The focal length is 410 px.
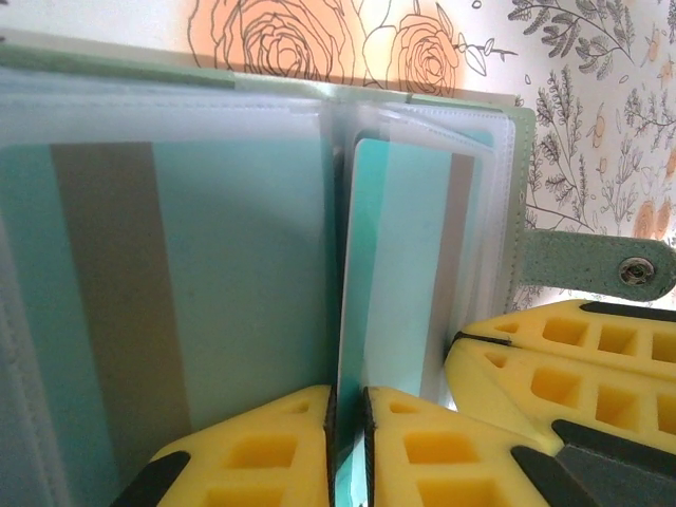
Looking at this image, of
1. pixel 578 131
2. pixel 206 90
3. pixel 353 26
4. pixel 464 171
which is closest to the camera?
pixel 206 90

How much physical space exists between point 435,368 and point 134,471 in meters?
0.081

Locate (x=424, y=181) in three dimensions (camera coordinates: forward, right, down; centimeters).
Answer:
(9.8, 2.0, -1.7)

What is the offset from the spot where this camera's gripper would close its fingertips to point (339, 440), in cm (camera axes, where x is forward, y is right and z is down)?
(0.1, -0.2, 0.9)

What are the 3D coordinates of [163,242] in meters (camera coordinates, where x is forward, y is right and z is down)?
(0.064, -0.028, -0.002)

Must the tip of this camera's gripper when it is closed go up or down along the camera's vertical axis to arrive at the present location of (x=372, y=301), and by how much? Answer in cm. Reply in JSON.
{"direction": "up", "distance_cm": 2.4}

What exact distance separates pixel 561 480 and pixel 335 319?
5.1 cm

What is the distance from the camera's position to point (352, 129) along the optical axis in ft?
0.281

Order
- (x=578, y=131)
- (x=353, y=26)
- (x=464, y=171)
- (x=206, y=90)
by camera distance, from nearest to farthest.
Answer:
(x=206, y=90)
(x=353, y=26)
(x=464, y=171)
(x=578, y=131)

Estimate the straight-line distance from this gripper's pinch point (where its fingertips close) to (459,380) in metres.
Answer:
0.038

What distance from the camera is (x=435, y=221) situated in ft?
0.344

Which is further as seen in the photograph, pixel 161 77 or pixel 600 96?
pixel 600 96

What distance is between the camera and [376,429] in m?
0.070

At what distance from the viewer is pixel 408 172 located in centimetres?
9.4

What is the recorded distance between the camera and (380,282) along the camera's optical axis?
94 mm

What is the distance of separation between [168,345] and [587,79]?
7.22 inches

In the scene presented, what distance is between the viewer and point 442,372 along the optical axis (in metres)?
0.123

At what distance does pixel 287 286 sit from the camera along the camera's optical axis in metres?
0.082

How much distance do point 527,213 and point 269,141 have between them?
116 millimetres

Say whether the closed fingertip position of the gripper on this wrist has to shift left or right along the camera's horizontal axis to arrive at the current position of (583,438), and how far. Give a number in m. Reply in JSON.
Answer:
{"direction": "right", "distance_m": 0.048}

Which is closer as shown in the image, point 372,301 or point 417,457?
point 417,457

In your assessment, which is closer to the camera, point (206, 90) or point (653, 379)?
point (206, 90)

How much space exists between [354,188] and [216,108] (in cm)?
3.0

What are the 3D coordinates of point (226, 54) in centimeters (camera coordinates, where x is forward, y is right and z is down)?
(7.3, -2.1, -3.6)

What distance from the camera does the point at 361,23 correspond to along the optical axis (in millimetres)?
91

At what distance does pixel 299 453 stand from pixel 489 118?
0.099 m

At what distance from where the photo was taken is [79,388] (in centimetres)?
6.0
